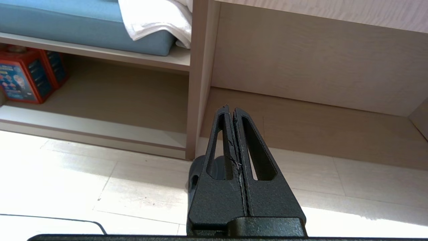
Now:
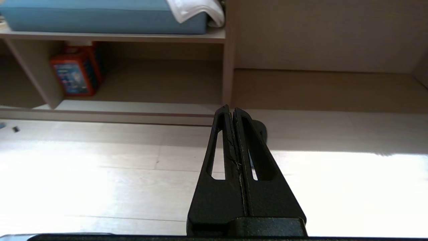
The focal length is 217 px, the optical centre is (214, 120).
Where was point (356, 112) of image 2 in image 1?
[343, 159]
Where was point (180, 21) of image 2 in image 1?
[133, 38]
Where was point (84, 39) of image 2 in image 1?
[13, 42]
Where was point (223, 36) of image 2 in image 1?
[188, 62]
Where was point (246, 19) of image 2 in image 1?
[234, 35]
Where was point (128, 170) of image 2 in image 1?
[60, 207]
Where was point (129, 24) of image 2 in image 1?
[71, 32]
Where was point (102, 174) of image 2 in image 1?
[24, 210]
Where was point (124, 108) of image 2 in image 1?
[73, 124]
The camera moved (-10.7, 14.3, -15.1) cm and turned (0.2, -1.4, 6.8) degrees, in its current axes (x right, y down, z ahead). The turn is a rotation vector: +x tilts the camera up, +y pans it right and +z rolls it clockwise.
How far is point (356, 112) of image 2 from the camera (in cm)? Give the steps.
In image 1: (343, 159)
Lens distortion: small
Corrected for the turn = (343, 159) rotated by (-0.2, 1.4, -6.8) degrees = (354, 144)
Disparity in y = 144 - 112 = 32 px
Pixels from centre = 144 - 120 = 24 px
Depth = (focal length * move down - pixels from centre * move ahead) / disparity = (217 * 14.3 - 24 * (-15.1)) / 32 = (3103.1 - (-362.4)) / 32 = 3465.5 / 32 = 108.3 cm
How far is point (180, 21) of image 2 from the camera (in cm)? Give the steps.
In image 1: (133, 38)
Lens distortion: small
Corrected for the turn = (133, 38) rotated by (-0.2, 1.4, -6.8) degrees = (130, 49)
Disparity in x = 130 - 180 = -50 px
Pixels from centre = 130 - 214 = -84 px
Depth = (focal length * move right - pixels from centre * move ahead) / disparity = (217 * (-10.7) - (-84) * (-15.1)) / (-50) = (-2321.9 - 1268.4) / (-50) = -3590.3 / (-50) = 71.8 cm
